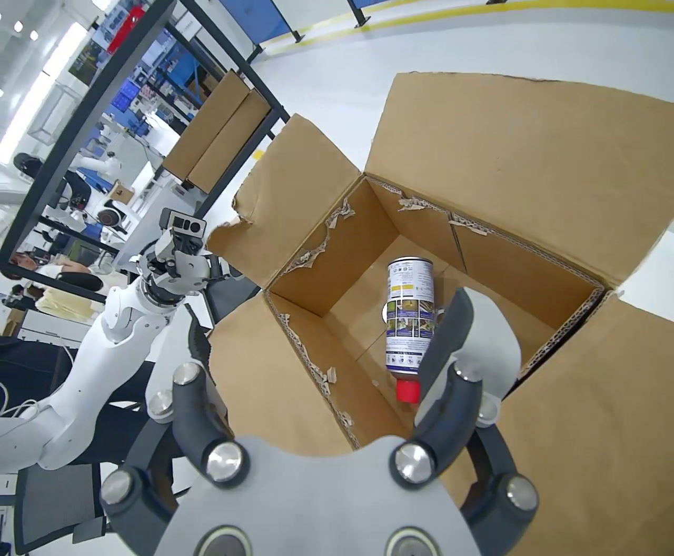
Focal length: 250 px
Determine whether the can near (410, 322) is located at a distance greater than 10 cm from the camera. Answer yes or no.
yes
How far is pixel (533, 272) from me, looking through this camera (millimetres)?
240 mm
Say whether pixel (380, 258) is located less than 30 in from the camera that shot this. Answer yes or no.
yes
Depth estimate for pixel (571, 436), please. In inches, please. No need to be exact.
6 in
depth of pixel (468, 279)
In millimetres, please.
377 mm
